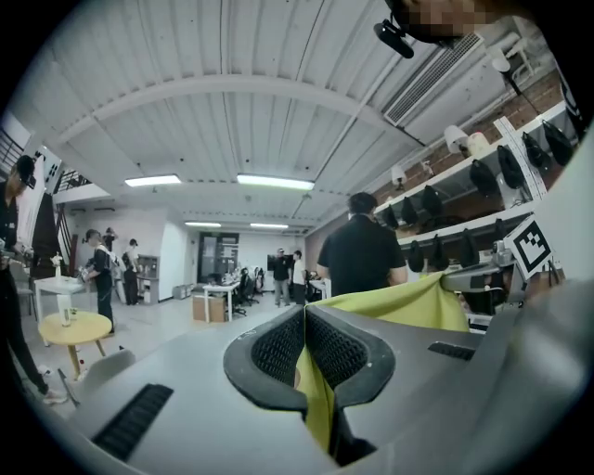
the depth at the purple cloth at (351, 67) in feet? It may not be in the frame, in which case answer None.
None
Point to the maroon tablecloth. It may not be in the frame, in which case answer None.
None
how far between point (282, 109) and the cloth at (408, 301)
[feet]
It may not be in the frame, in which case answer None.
roughly 6.3ft
